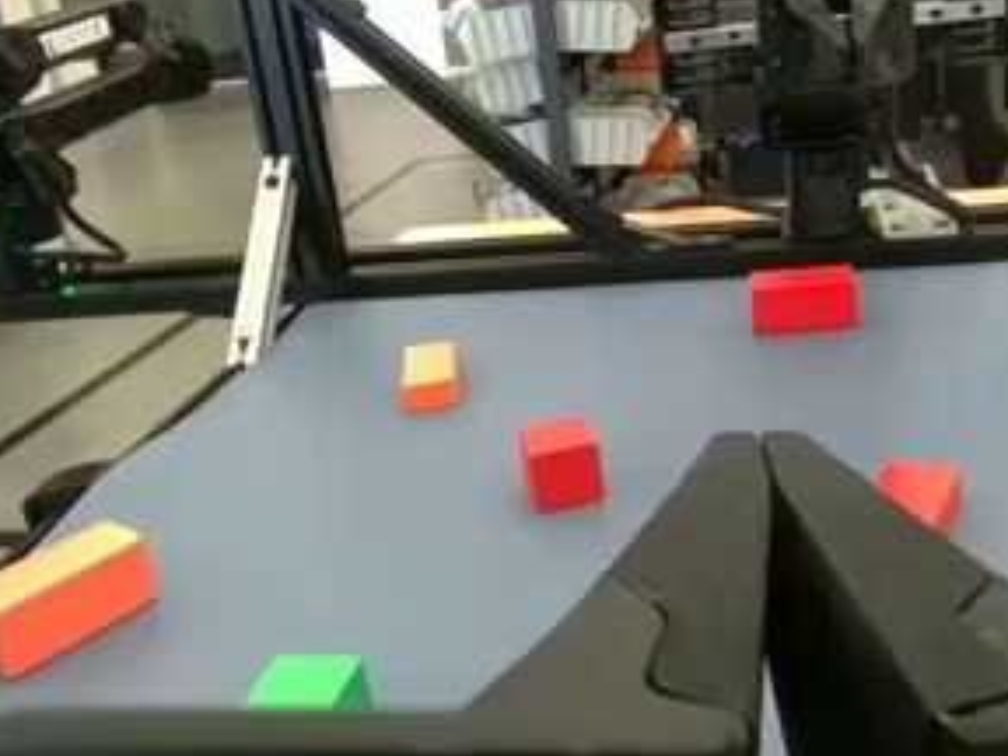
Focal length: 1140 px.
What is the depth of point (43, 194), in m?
0.76
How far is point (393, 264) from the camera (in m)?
0.82
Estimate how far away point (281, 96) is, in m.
0.74
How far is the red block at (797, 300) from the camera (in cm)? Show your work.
Physical span ≈ 5.7 cm
Endpoints: (755, 305), (856, 294)
Span in pixels = √((856 − 755)² + (305 − 294)²) = 102 px
Depth = focal length × physical span ÷ span in pixels = 1140 × 5.7 ÷ 102 = 63.7 cm
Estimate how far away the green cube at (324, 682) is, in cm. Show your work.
Physical span ≈ 3.5 cm
Endpoints: (253, 682), (365, 682)
Span in pixels = 365 − 253 = 112 px
Depth = focal length × physical span ÷ span in pixels = 1140 × 3.5 ÷ 112 = 35.6 cm
